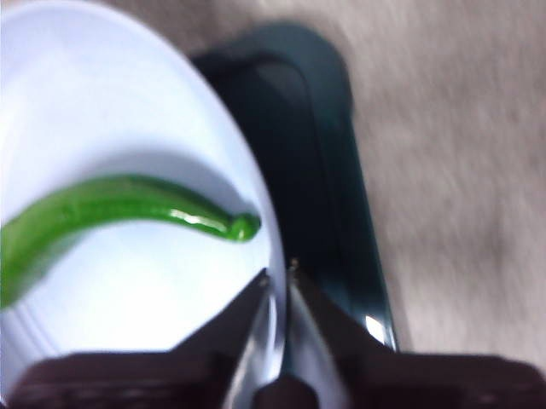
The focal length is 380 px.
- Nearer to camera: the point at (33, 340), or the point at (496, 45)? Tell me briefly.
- The point at (496, 45) is nearer the lens.
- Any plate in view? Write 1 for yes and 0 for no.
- 1
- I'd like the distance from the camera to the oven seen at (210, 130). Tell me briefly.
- I don't see an oven.
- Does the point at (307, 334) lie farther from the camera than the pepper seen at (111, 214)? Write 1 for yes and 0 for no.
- 0
